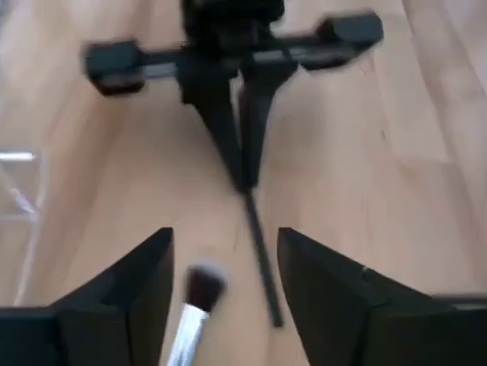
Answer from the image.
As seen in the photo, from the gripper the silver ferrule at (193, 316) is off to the left.
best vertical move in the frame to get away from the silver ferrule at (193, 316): up
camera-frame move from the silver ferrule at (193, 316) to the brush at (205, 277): 0.6 centimetres right, 1.7 centimetres up and 1.1 centimetres forward
